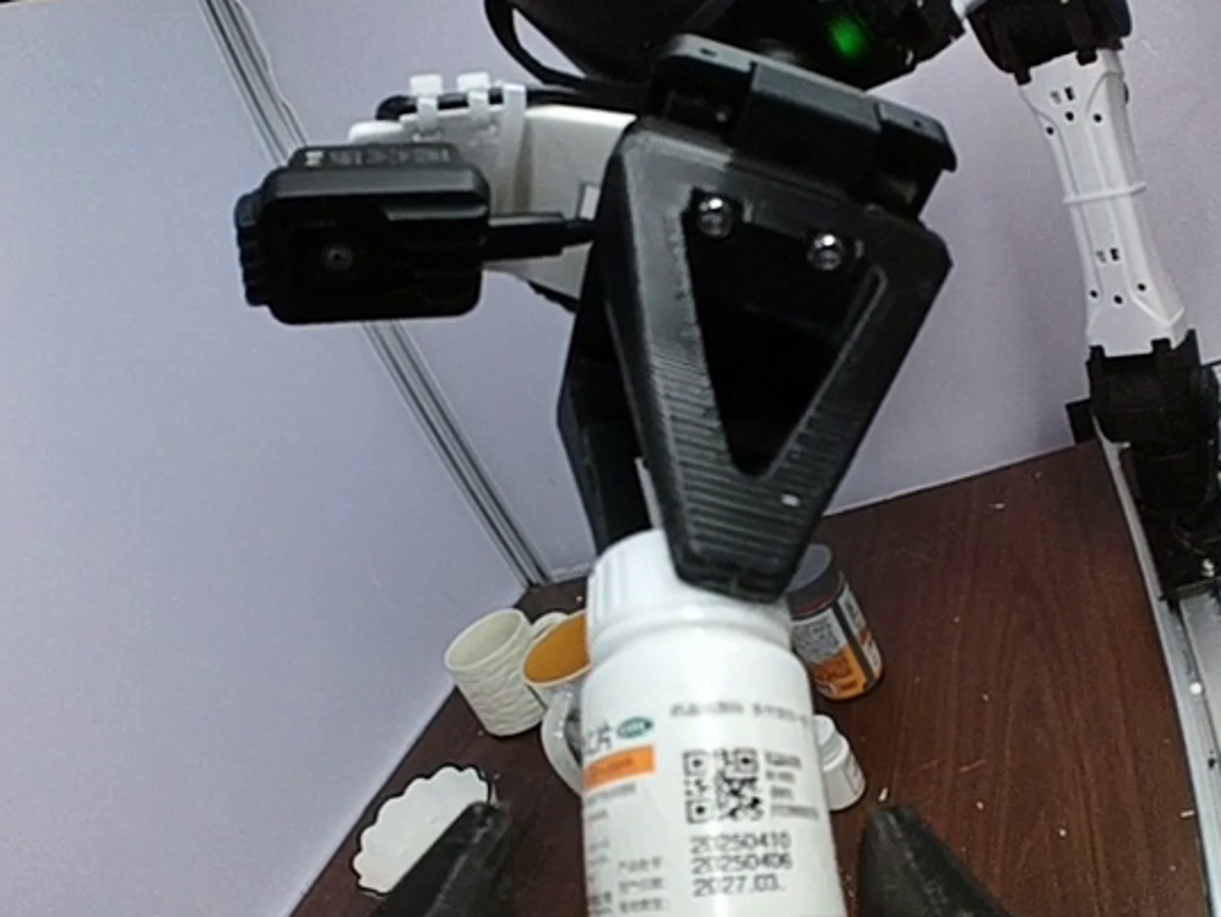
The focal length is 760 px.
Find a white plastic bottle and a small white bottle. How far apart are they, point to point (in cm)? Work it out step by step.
White plastic bottle: at (709, 822), depth ~ 8.0 cm
Small white bottle: at (845, 777), depth ~ 42.1 cm
Gap across the image ~ 18.1 cm
Depth gap = 42.1 - 8.0 = 34.1 cm
Distance = sqrt(gap across the image**2 + depth gap**2) = sqrt(18.1**2 + 34.1**2) = 38.6 cm
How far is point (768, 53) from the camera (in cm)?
21.3
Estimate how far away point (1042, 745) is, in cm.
39.7
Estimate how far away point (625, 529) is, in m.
0.14
